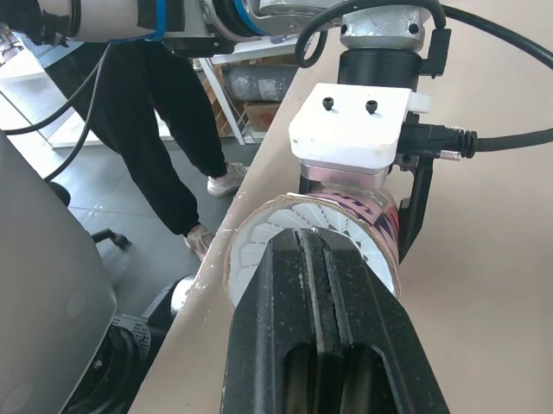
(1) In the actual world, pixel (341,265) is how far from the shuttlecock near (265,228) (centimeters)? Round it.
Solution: around 7 centimeters
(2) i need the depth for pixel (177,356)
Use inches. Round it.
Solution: around 10 inches
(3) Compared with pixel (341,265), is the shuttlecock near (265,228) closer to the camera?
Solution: no
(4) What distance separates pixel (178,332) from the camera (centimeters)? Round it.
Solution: around 25 centimeters
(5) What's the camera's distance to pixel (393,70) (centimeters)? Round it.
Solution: around 17 centimeters
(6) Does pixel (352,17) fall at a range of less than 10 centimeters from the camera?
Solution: no
